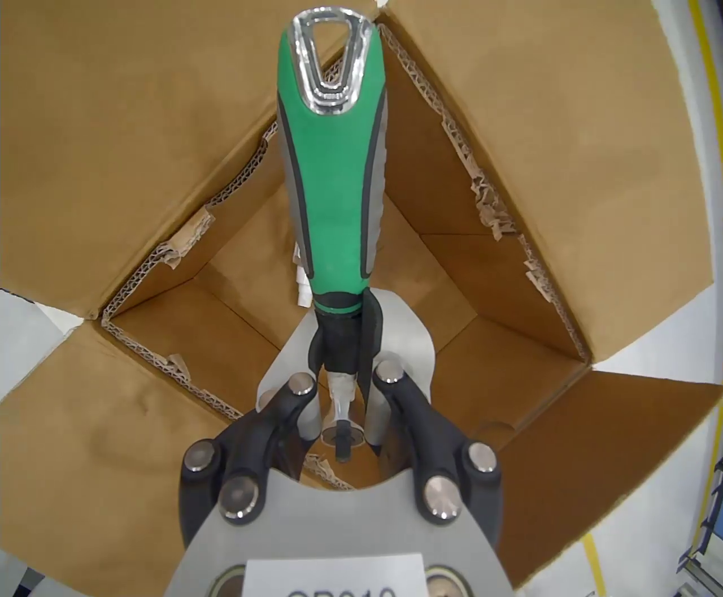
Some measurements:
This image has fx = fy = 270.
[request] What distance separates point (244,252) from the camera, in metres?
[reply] 0.299 m
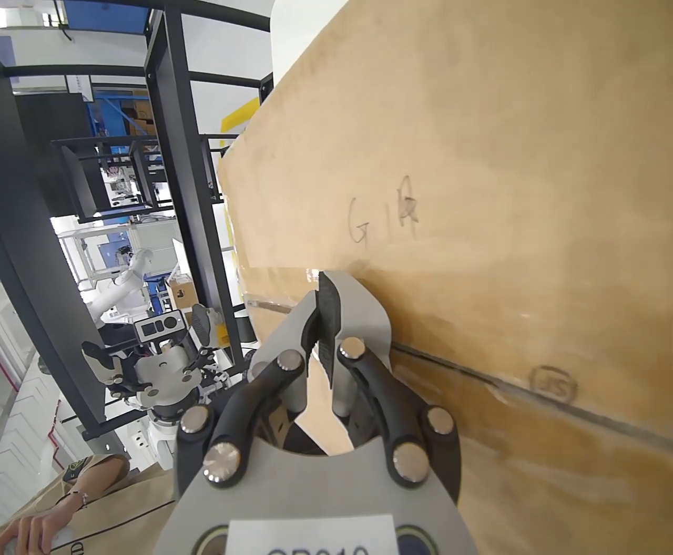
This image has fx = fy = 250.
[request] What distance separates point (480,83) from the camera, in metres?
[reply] 0.065 m
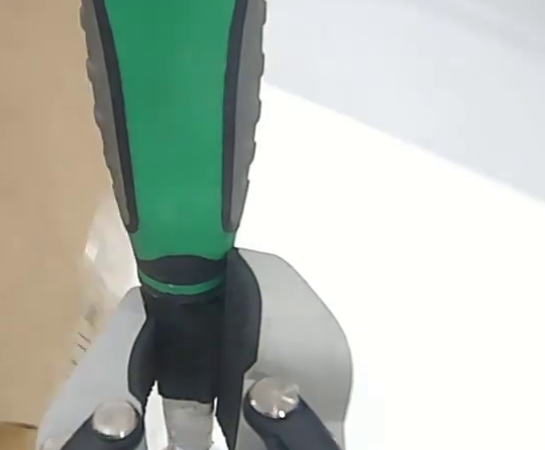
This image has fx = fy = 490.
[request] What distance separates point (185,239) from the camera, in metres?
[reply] 0.096 m
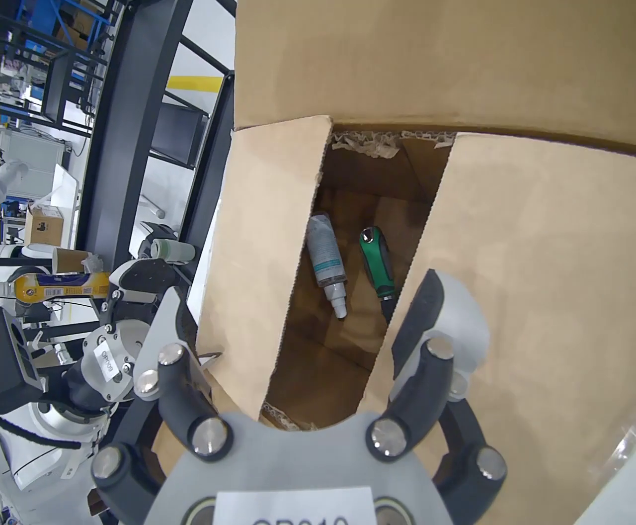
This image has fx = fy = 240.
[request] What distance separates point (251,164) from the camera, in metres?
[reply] 0.207 m
